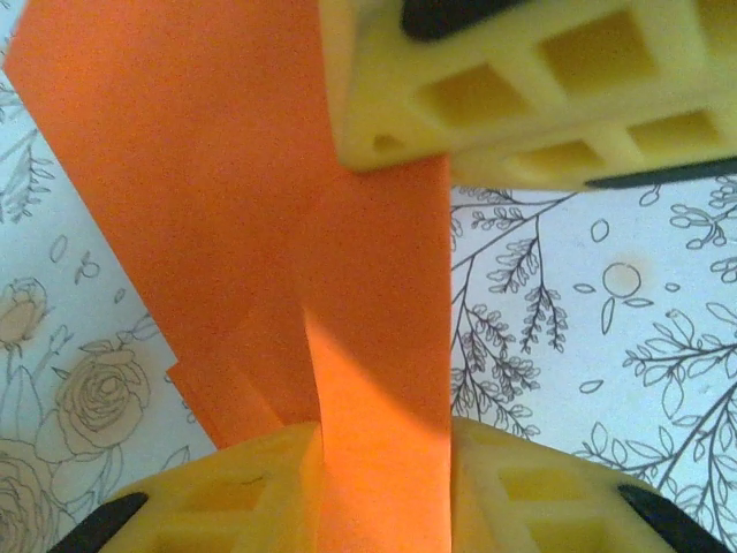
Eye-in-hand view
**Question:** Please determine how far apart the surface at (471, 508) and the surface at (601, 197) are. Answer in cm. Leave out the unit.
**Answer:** 8.9

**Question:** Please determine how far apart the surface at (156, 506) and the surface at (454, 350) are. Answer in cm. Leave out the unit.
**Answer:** 7.3

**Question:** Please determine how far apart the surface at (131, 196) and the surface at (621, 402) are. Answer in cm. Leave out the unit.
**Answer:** 14.4

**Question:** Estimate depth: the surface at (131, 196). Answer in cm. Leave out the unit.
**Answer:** 13.4

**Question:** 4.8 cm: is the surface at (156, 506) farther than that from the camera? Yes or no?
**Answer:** Yes.

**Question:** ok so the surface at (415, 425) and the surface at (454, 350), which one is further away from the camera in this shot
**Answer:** surface at (454, 350)

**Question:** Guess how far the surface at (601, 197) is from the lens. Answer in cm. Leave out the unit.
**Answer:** 11.8

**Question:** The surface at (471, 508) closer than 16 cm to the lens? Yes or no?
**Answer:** Yes.

